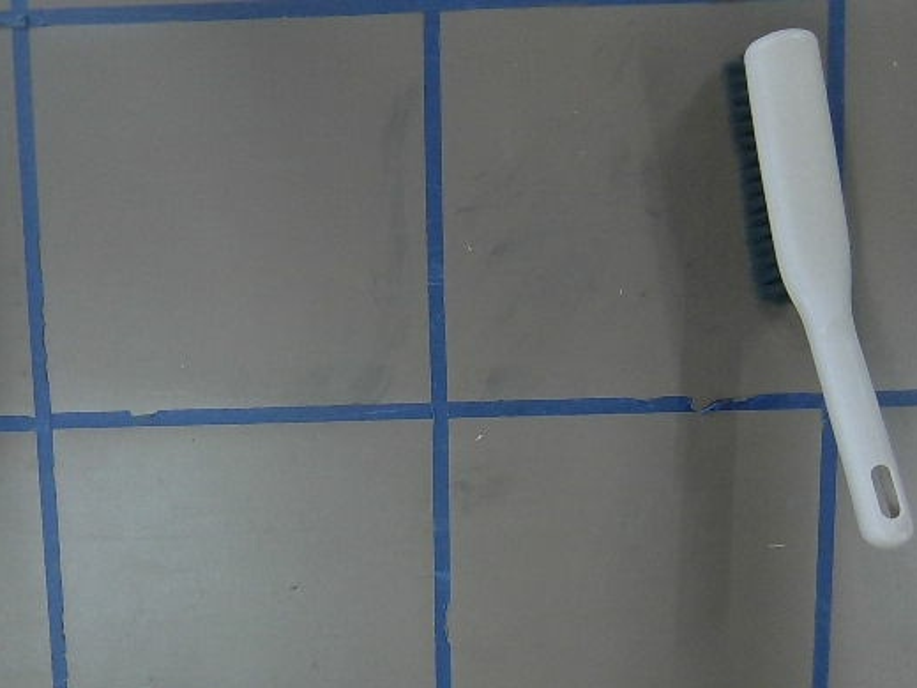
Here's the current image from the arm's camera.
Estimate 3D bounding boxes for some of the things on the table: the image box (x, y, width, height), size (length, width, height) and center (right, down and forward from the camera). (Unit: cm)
- white brush: [744, 30, 169, 518]; [27.2, 3.9, 8.8]; [19.4, -3.1, 47.0] cm

